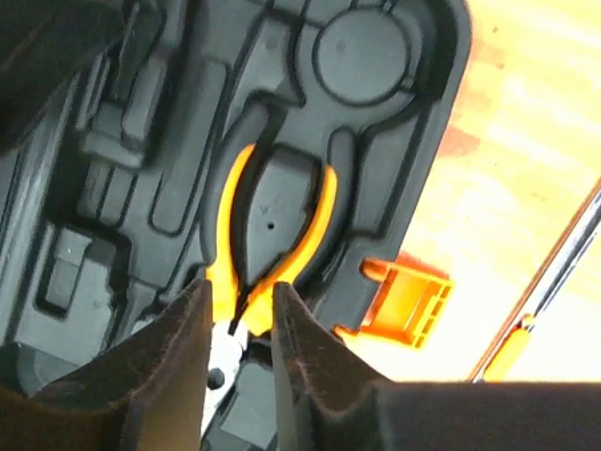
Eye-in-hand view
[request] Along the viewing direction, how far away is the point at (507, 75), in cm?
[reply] Maybe 21.9 centimetres.
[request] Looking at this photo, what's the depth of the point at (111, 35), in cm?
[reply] Around 19.2 centimetres.
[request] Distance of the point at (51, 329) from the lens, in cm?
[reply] The depth is 22.4 centimetres.
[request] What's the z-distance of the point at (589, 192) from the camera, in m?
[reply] Depth: 0.227 metres.
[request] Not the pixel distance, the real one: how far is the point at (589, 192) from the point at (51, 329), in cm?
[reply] They're about 24.2 centimetres apart.
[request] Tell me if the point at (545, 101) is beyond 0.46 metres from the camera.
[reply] No.
